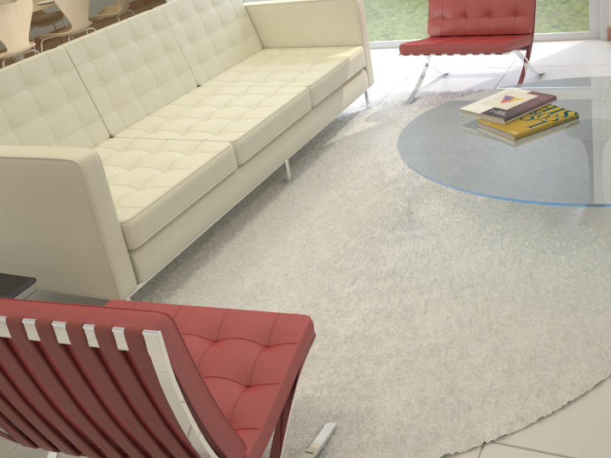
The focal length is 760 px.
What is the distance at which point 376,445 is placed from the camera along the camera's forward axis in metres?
2.19

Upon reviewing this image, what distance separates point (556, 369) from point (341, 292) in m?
0.89

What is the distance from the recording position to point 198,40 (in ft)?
14.4

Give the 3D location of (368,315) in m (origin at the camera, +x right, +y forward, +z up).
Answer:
(0.23, 2.76, -0.31)

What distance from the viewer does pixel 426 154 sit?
9.79 ft

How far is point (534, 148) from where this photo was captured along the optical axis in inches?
113

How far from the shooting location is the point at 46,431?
189 cm

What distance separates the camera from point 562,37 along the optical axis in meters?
5.51

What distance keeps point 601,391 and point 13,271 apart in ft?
7.29

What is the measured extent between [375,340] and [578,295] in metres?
0.73

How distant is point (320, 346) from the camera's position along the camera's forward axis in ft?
8.71

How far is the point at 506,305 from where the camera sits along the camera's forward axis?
2.68 m

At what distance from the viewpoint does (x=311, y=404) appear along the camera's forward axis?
7.88ft

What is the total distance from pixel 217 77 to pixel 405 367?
8.32 feet

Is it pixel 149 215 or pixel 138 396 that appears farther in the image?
pixel 149 215

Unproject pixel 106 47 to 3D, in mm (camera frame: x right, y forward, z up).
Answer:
(-1020, 3809, 929)

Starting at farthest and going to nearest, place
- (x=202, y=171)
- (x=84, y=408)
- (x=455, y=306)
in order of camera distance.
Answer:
(x=202, y=171) > (x=455, y=306) > (x=84, y=408)

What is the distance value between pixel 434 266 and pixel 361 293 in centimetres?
32

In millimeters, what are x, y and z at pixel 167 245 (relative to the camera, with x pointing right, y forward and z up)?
(-551, 3046, -63)

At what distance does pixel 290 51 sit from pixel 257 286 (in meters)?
2.17

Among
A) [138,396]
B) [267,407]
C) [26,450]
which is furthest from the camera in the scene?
[26,450]

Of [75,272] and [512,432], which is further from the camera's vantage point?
[75,272]
